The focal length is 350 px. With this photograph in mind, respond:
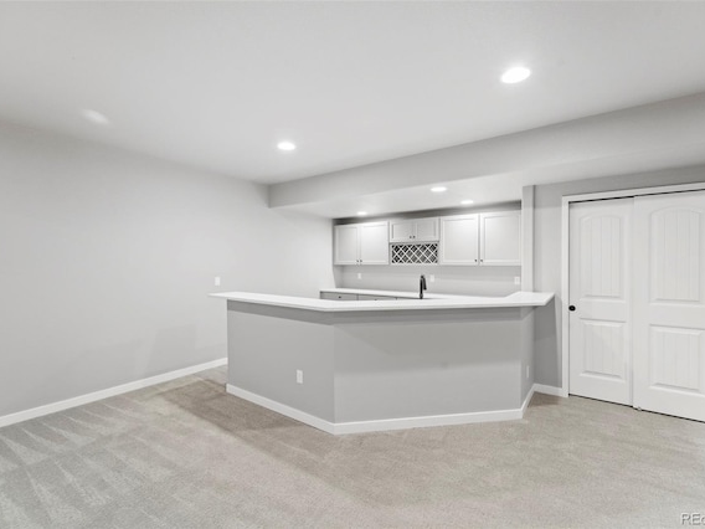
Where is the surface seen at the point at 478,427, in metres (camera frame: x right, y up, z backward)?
(1.04, -1.35, -2.84)

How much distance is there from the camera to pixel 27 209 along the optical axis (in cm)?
318

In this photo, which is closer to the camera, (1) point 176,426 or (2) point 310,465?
(2) point 310,465

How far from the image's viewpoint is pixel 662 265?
3.10 metres

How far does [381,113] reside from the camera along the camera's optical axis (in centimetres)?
278

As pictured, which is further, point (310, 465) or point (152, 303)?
point (152, 303)

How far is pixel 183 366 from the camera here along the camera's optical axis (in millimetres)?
4317

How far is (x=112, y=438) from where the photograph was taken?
2.79m

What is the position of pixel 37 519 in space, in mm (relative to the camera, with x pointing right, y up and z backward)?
(-1700, -1380, -1943)

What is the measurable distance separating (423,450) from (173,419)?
2179mm

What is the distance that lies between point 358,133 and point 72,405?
12.3 ft

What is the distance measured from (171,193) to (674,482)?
17.0 ft

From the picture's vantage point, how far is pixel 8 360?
3.08m

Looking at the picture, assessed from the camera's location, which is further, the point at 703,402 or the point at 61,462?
the point at 703,402

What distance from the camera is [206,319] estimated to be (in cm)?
459

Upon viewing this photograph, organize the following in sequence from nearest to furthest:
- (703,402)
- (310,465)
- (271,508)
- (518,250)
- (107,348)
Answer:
(271,508)
(310,465)
(703,402)
(107,348)
(518,250)

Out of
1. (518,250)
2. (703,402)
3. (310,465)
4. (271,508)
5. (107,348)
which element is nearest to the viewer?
(271,508)

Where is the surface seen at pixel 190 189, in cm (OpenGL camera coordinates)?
(-201, 94, -441)

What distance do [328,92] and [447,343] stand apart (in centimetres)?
217

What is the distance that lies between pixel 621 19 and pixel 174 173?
4312 mm

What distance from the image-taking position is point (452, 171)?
3501 mm

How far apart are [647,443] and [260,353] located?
3.29m

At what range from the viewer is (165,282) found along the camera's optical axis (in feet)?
13.7
